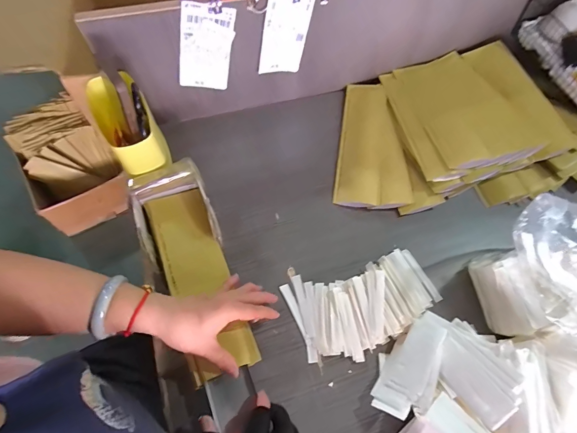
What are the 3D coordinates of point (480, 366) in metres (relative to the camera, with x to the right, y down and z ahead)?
(0.229, 0.178, 0.370)

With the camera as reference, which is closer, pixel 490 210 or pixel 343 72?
pixel 490 210

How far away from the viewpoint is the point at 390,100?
62.4 centimetres

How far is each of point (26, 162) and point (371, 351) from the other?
1.241 metres

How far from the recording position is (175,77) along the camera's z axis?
1.781ft

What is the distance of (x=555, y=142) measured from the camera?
540 millimetres

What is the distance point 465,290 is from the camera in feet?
1.583

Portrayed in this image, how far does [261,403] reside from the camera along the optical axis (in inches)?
14.26

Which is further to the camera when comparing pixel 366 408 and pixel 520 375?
pixel 366 408

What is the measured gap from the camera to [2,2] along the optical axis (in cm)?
76.8

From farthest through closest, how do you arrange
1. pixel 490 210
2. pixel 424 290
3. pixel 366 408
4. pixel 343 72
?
pixel 343 72
pixel 490 210
pixel 424 290
pixel 366 408

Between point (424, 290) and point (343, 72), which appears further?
point (343, 72)

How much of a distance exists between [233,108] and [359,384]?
1.696ft

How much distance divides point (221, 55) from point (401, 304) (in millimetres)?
472

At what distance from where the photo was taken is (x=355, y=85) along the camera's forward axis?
661 mm

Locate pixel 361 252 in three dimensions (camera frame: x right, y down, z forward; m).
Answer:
(0.117, 0.056, 0.507)

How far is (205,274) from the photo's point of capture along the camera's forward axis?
18.25 inches

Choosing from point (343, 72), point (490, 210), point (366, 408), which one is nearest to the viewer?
point (366, 408)

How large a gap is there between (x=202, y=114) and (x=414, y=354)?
53.5 centimetres

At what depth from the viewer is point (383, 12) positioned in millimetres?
547

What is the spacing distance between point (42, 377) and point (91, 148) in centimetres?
112.1

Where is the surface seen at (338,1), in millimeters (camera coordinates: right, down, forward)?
(80, -336, 513)

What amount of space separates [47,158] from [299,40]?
1.018 m
